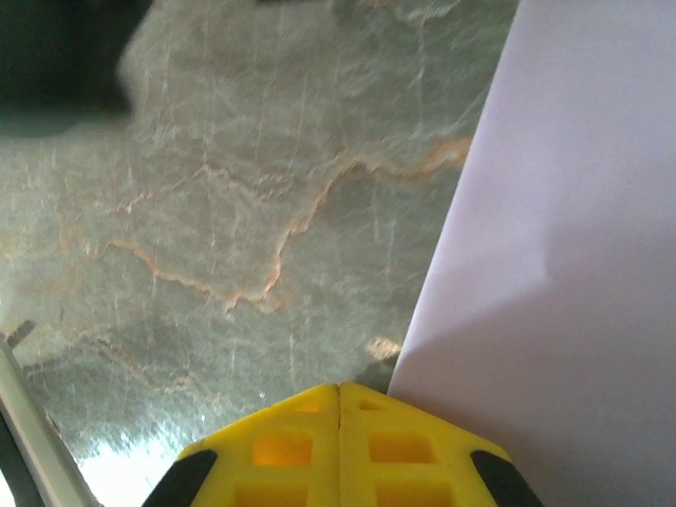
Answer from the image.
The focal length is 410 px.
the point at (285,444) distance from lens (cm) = 7
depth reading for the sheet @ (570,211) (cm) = 7
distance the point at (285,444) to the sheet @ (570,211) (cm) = 6
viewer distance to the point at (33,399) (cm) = 22
